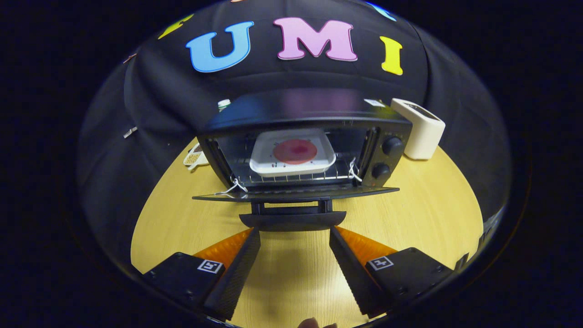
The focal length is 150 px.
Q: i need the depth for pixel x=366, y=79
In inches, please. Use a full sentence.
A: The z-distance from the camera to pixel x=366, y=79 is 21.5 in.
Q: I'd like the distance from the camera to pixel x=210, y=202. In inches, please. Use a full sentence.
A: Pixel x=210, y=202 lies at roughly 12.3 in from the camera.
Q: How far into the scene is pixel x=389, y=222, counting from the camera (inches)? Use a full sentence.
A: Seen from the camera, pixel x=389, y=222 lies at a depth of 9.3 in.
